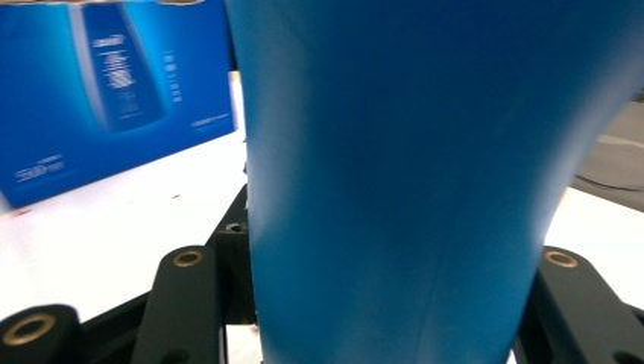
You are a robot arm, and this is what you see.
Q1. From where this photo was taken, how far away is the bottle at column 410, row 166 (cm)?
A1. 4.4cm

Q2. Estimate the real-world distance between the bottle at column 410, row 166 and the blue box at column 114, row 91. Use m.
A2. 0.357m

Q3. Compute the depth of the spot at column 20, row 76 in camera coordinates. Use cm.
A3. 26.7cm

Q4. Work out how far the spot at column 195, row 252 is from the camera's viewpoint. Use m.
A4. 0.080m

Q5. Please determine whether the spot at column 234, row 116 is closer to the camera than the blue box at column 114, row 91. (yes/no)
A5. no

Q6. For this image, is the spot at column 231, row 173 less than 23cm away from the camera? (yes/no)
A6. no

